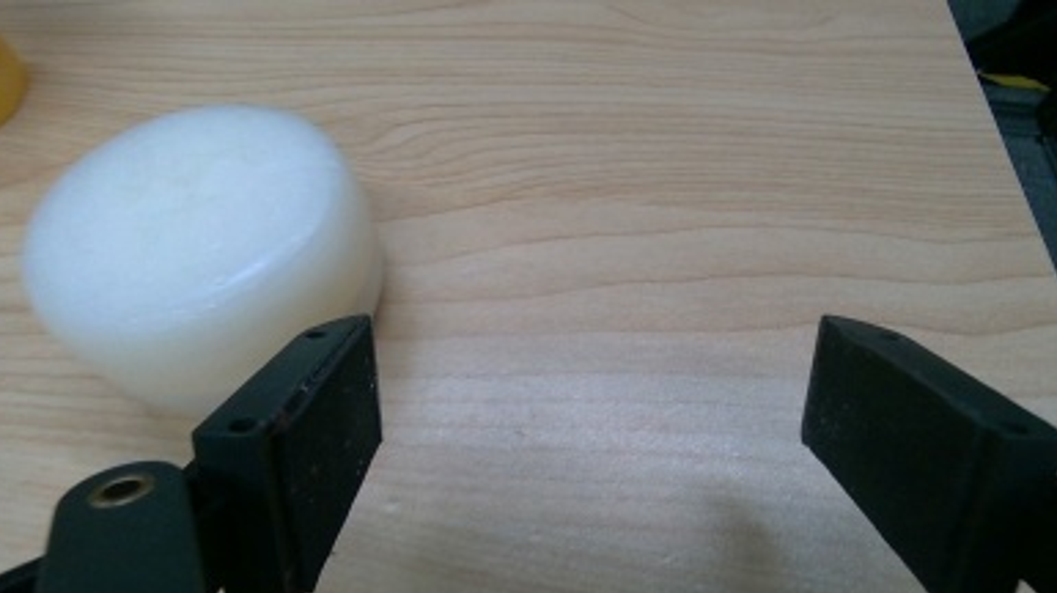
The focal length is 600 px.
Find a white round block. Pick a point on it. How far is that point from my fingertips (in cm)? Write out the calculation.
Where the fingertips would meet: at (589, 363), depth: about 11.2 cm
White round block: at (201, 251), depth: about 11.0 cm
Forward = object depth - fingertip depth = 11.0 - 11.2 = -0.2 cm
Right of the fingertips: about -7.2 cm
Down from the fingertips: about -2.1 cm
Distance = sqrt(forward^2 + right^2 + down^2) = sqrt((-0.2)^2 + (-7.2)^2 + (-2.1)^2) = 7.5 cm
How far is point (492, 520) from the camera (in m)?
0.119
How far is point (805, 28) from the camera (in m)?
0.201
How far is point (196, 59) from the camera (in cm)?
20.4
